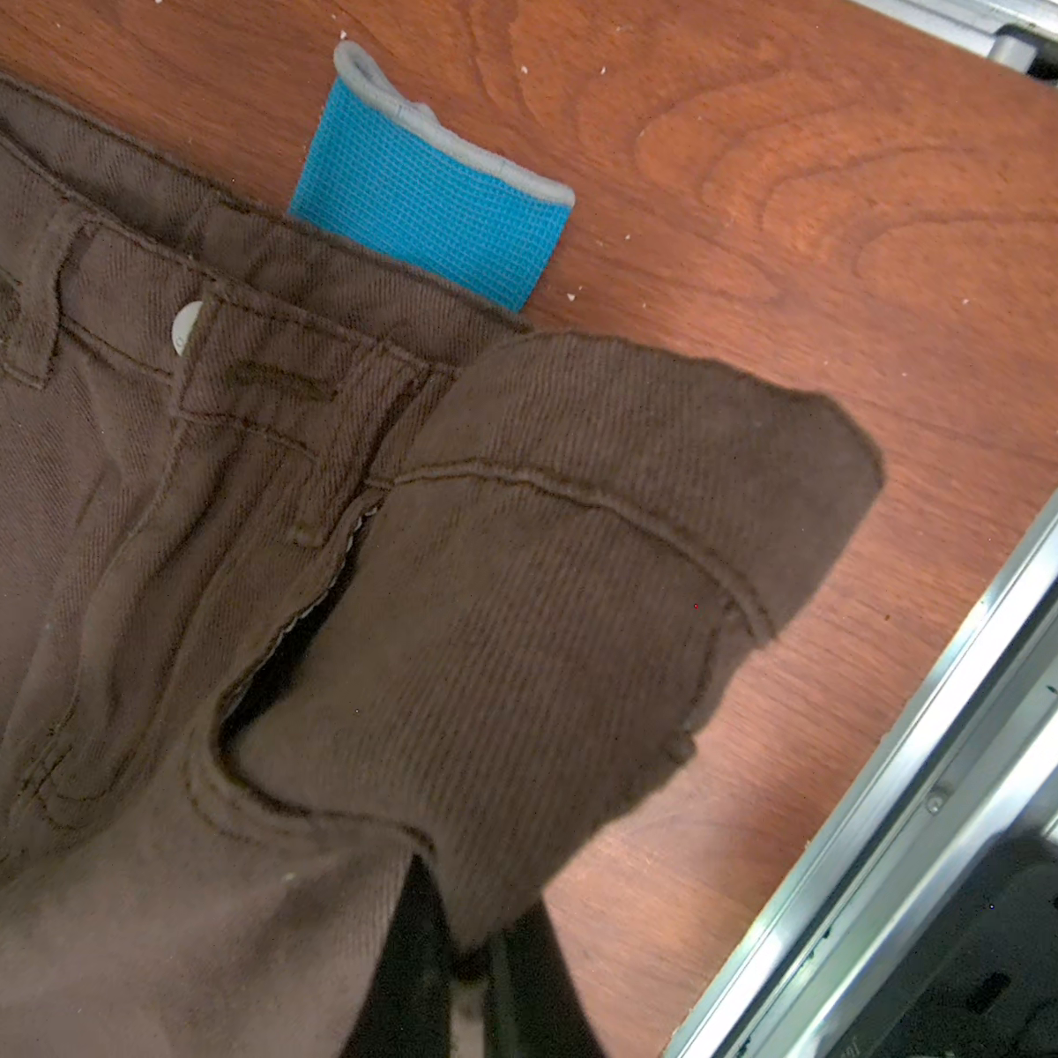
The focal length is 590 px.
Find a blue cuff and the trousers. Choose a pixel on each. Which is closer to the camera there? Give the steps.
Blue cuff: at (433, 183), depth ≈ 16.2 cm
Trousers: at (21, 596), depth ≈ 21.3 cm
Depths: 16.2 < 21.3
Closer to the camera: blue cuff
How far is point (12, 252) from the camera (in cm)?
18.5
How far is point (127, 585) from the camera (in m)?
0.190
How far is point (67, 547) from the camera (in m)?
0.203
